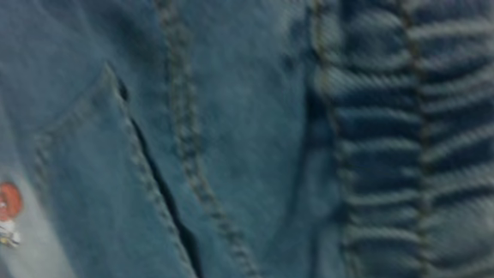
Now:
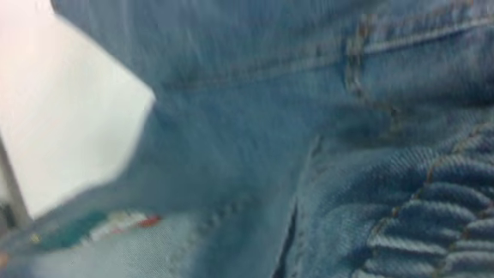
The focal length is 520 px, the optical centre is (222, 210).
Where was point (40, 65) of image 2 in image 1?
out of view
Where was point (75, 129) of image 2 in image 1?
out of view
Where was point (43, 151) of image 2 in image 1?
out of view
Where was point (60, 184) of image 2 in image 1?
out of view
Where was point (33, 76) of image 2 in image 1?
out of view
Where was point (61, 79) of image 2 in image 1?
out of view
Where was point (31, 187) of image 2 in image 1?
out of view
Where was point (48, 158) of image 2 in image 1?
out of view
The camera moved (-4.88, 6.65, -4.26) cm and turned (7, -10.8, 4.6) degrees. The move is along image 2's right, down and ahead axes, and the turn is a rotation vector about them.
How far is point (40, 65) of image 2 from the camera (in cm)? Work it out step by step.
In image 1: out of view, so can't triangulate
Estimated depth: about 64.5 cm
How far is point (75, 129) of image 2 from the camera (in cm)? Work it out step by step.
In image 1: out of view, so can't triangulate
Estimated depth: about 61.8 cm
